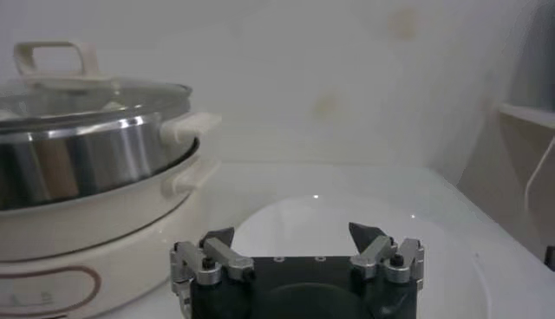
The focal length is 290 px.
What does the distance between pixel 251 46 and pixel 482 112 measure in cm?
56.2

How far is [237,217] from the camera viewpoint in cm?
50.6

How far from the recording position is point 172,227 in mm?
343

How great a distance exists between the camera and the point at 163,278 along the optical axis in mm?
355

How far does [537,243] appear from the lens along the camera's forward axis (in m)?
0.768

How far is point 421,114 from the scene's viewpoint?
0.678 meters

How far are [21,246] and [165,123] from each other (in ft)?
0.539

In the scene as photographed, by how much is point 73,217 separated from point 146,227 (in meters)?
0.076

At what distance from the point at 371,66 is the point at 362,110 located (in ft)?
0.330

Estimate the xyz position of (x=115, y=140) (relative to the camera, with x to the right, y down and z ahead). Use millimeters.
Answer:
(-152, -22, 263)

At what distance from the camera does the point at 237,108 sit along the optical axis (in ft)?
2.255

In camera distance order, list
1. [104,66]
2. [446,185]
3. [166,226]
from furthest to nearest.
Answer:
[104,66], [446,185], [166,226]

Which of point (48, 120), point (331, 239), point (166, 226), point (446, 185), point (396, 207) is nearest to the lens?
point (48, 120)

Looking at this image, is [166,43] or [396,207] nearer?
[396,207]

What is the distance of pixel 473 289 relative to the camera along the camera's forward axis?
12.73 inches

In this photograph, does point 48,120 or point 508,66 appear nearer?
point 48,120

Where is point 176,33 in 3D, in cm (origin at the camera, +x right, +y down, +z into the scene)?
(-23.0, -29.2, 63.2)

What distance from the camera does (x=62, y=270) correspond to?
264 mm

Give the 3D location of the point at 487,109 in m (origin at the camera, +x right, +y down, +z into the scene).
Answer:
(0.491, -0.130, 0.668)

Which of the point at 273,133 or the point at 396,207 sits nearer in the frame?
the point at 396,207

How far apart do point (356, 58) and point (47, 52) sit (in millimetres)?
717

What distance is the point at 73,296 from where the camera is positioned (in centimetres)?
28.0

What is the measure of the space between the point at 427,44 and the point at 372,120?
0.198 meters
